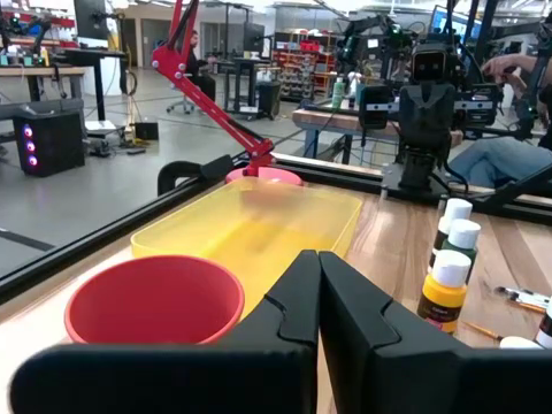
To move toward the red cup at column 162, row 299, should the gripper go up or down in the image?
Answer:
down
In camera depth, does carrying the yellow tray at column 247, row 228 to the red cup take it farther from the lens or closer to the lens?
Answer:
closer
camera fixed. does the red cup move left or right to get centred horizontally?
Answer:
right
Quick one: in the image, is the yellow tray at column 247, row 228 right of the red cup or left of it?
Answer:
right
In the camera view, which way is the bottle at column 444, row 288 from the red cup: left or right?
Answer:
right
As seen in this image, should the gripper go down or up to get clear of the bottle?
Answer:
up
